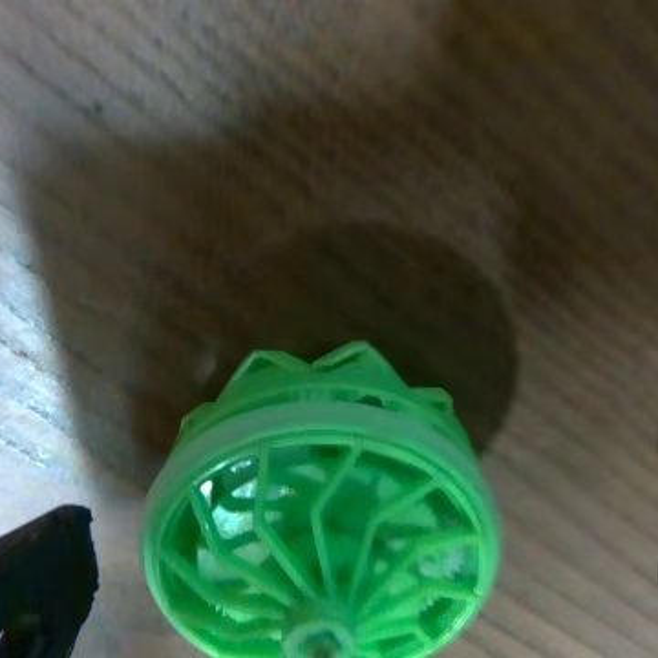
<question>Lining up with the green disc toy at (322, 530) — what's the left/right and up/down move for the gripper? I need it in centimetres.</question>
<answer>left 0.5 cm / up 1.4 cm</answer>
